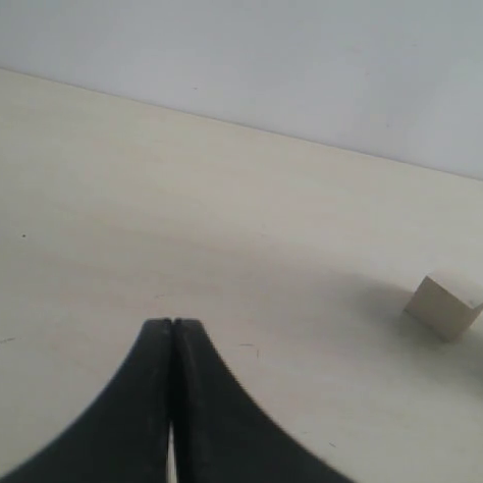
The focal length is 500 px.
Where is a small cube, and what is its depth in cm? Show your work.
Position in the image: (446, 301)
Endpoints: (431, 326), (464, 278)
Apparent size = √((464 − 431)² + (326 − 278)²) = 58 px
Physical size ≈ 4.7 cm
Distance = focal length × physical size / apparent size = 500 × 4.7 / 58 = 40.5 cm
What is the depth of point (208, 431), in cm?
7.2
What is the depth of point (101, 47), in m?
0.64
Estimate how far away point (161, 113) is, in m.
0.66
